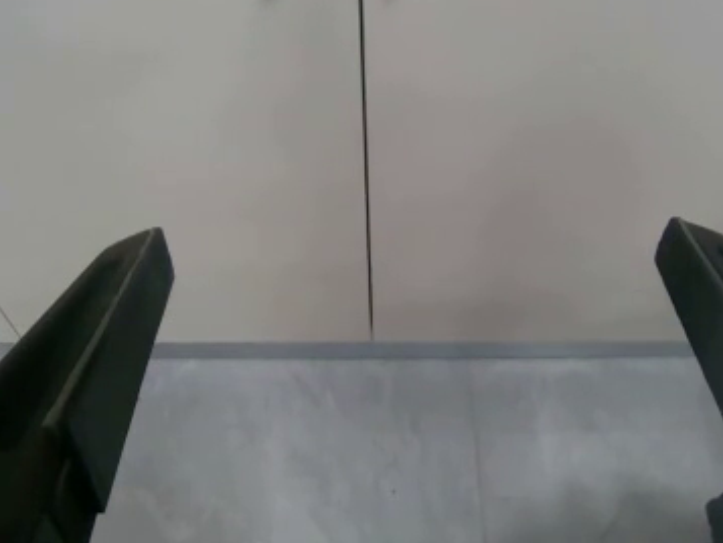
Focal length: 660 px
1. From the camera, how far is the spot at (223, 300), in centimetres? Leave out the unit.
65.6
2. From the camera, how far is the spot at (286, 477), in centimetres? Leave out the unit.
72.1
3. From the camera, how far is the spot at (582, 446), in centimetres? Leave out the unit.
74.2
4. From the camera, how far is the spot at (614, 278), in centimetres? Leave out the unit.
64.2
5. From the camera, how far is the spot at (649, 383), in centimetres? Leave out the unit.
79.5
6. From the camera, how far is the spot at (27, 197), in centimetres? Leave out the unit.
54.7
